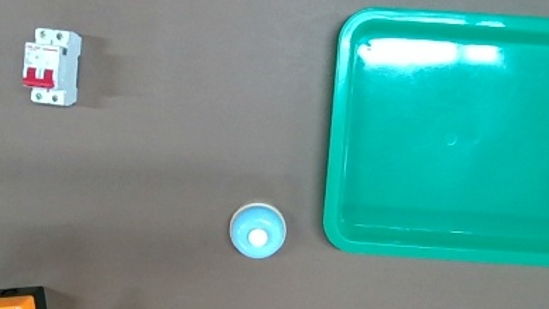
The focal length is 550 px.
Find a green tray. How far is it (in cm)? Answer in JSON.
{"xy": [487, 136], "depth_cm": 60.5}
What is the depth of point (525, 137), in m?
0.60
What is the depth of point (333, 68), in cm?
60.2
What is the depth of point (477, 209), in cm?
61.7
